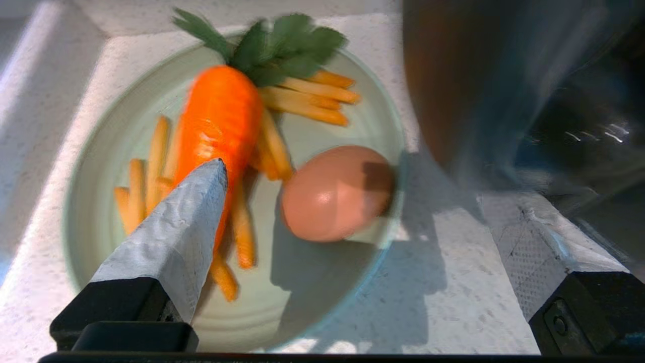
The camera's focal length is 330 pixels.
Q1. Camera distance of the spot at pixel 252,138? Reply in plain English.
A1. It's 7 inches away.

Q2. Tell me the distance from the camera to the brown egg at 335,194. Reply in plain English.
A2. Around 6 inches.

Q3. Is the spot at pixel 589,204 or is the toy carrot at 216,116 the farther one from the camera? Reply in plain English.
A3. The more distant is the toy carrot at 216,116.

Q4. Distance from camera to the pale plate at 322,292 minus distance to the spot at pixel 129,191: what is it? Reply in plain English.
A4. Depth difference is -2 inches.

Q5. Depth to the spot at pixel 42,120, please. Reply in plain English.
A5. Approximately 9 inches.

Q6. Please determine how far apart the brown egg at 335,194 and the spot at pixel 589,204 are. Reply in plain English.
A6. Estimated: 4 inches.

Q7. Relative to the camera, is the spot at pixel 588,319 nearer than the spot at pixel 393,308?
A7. Yes.

